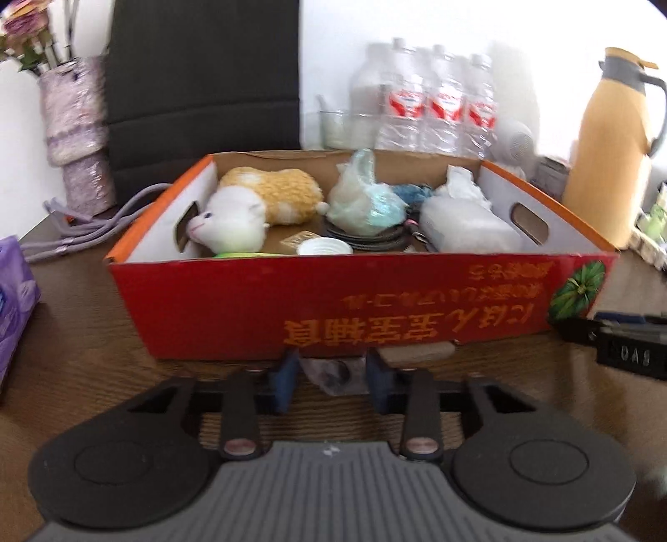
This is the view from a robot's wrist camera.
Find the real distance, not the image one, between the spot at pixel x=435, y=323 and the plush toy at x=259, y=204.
Best guess: 0.164m.
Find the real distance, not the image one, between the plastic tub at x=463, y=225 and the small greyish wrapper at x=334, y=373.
Best guess: 0.157m.
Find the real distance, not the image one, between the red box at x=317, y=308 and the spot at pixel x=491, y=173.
Best guess: 0.294m.
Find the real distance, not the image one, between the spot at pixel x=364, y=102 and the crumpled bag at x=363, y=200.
Best guess: 0.247m.
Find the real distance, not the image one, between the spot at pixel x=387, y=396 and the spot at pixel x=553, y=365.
Best guess: 0.147m.
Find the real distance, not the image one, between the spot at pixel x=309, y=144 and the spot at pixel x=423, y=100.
Best guess: 0.177m.
